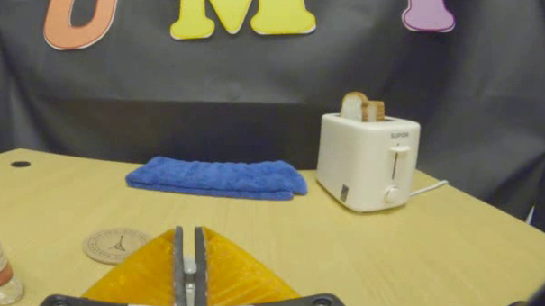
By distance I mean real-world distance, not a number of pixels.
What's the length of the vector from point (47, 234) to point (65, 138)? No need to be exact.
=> around 59 cm
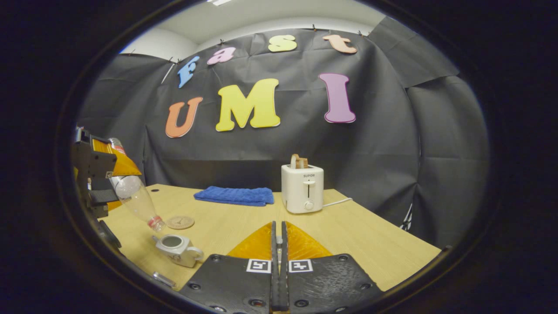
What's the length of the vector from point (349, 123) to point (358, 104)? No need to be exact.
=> around 13 cm
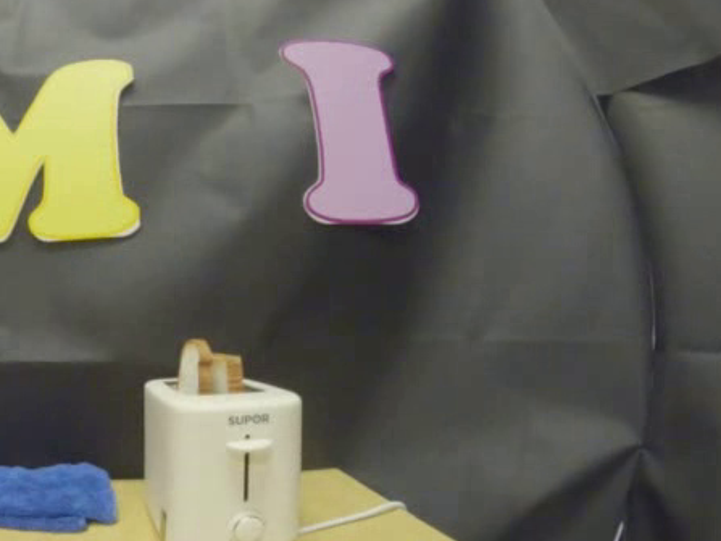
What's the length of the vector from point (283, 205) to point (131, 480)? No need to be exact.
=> around 47 cm
